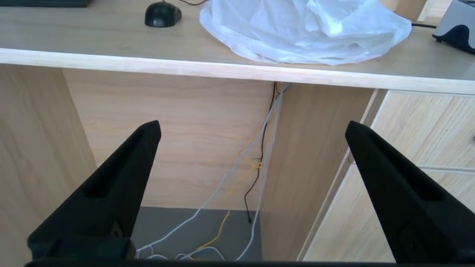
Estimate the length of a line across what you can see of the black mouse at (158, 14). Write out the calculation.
Actual span ≈ 6.5 cm
Edge pixels: (145, 14), (181, 14)
Span in pixels = 181 − 145 = 36 px
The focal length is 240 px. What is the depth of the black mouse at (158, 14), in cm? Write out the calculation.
Distance = focal length × actual span ÷ span in pixels = 240 × 6.5 ÷ 36 = 43.3 cm
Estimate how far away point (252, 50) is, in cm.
29.8
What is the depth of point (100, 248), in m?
0.065
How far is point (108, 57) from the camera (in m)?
0.280
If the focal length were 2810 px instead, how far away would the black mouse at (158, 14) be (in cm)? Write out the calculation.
Distance = focal length × actual span ÷ span in pixels = 2810 × 6.5 ÷ 36 = 507.4 cm
